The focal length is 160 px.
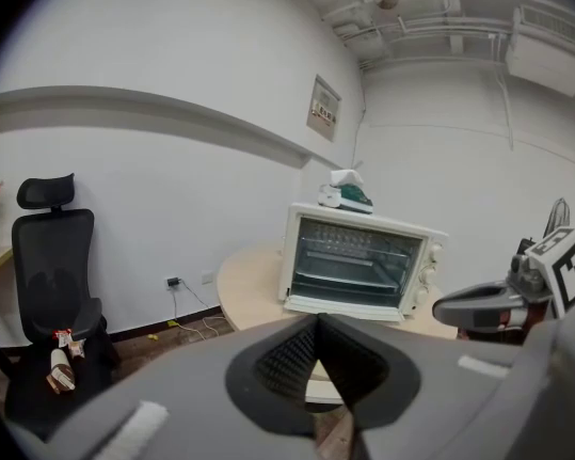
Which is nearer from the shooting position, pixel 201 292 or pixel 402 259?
pixel 402 259

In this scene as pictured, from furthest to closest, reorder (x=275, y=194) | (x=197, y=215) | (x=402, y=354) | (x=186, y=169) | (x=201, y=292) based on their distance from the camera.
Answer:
(x=275, y=194) → (x=201, y=292) → (x=197, y=215) → (x=186, y=169) → (x=402, y=354)

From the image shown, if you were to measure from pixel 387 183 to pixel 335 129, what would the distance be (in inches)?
31.64

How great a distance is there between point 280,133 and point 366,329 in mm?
1263

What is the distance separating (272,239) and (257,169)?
615 mm

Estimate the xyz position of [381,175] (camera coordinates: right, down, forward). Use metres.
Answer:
(1.029, -0.623, 1.559)

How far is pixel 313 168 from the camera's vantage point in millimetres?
1468

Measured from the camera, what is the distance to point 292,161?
1397mm

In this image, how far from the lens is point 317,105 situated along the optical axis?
124.3cm

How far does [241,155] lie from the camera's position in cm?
108.7

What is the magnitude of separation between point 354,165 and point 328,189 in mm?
1678

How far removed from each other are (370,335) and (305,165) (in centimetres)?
154.9

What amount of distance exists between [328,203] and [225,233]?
0.929 meters

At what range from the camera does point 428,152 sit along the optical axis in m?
1.172

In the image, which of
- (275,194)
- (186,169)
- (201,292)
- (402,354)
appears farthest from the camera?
(275,194)

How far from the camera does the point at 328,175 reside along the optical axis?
1629mm

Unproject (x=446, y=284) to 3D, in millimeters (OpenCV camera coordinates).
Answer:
(1554, 540, 1083)

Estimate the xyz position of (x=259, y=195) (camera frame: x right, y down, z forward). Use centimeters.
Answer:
(-22.2, -27.0, 126.9)

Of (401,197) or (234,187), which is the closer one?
(234,187)

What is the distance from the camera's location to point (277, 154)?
1277 mm

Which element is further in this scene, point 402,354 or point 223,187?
point 223,187

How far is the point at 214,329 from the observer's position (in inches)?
42.52

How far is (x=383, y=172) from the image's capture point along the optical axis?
1540 mm
